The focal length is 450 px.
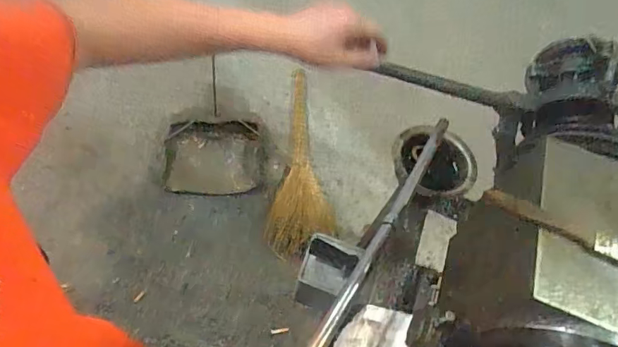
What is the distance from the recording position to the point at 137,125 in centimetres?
149.9

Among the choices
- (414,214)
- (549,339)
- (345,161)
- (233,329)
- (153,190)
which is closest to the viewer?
(549,339)

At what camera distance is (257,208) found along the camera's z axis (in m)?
1.488

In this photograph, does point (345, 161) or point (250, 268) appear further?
point (345, 161)

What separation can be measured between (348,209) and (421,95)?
477 millimetres

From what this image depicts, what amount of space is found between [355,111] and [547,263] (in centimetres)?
142.4

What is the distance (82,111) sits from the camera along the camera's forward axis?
4.720 ft

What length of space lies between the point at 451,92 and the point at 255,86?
130.1cm

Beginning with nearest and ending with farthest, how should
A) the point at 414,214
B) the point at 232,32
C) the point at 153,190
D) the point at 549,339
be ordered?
the point at 549,339
the point at 232,32
the point at 414,214
the point at 153,190

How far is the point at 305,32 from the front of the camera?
0.489 m

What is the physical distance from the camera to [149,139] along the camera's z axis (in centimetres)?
149.9

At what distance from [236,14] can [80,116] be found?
1.172m

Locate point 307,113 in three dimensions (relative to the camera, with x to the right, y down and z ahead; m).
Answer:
(-0.007, -0.223, 1.668)

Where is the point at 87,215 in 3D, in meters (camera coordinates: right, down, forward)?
(-0.660, 0.125, 1.331)

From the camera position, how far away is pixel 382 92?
164.6cm

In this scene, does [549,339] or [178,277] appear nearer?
[549,339]

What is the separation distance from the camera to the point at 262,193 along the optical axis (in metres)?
1.548

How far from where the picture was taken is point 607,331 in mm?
344

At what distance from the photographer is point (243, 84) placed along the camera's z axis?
5.920ft

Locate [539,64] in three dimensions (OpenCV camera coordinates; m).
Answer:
(0.314, -0.149, 0.625)

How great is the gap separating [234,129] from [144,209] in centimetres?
40.5

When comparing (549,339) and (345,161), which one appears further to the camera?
(345,161)

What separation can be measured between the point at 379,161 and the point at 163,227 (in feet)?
2.485
